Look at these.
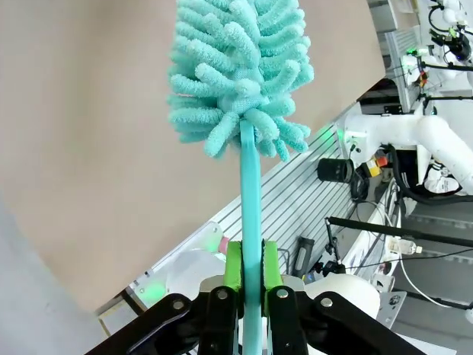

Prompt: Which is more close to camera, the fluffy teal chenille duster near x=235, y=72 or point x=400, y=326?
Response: Should be the fluffy teal chenille duster near x=235, y=72.

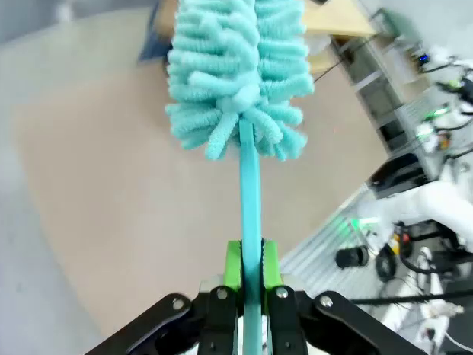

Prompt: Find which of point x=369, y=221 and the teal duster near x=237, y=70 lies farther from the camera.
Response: Looks like point x=369, y=221.

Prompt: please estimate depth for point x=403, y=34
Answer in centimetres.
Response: 167.5 cm, roughly.

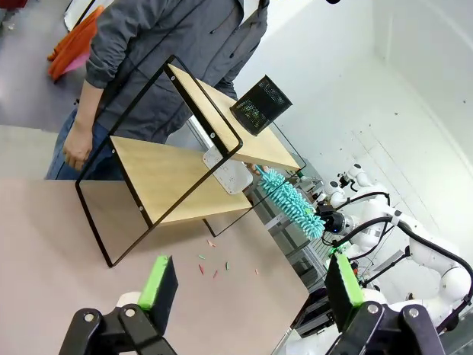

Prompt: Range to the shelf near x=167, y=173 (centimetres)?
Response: It's 56.9 cm away.

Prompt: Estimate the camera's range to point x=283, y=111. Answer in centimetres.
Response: The depth is 52.4 cm.

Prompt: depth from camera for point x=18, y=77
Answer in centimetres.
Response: It's about 164.7 cm away.

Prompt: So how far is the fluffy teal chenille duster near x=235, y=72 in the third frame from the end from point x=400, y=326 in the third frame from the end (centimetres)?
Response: It's about 286.6 cm.

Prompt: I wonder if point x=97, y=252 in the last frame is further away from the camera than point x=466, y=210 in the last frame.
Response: Nope.

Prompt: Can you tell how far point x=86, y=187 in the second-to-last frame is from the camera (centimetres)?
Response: I'd estimate 50.6 cm.

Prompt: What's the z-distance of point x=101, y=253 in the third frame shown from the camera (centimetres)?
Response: About 49.7 cm from the camera.

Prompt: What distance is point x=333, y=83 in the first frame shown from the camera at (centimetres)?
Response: That's 67.7 cm.

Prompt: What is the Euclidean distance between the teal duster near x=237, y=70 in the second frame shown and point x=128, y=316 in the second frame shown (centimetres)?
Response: About 52.7 cm, straight-line.

